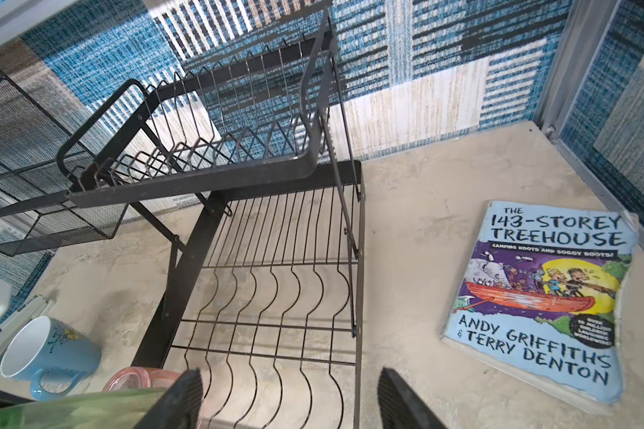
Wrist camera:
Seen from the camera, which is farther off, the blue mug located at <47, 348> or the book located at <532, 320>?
The blue mug
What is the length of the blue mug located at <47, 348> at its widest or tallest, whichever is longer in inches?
About 4.6 inches
